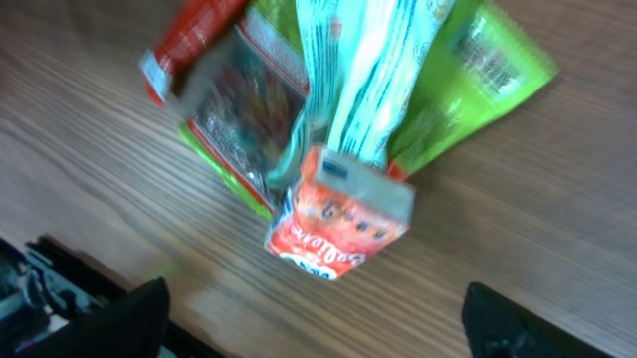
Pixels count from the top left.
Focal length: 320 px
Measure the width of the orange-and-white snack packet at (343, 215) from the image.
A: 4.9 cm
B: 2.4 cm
A
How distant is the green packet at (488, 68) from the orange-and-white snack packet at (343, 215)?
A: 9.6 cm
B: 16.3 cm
A
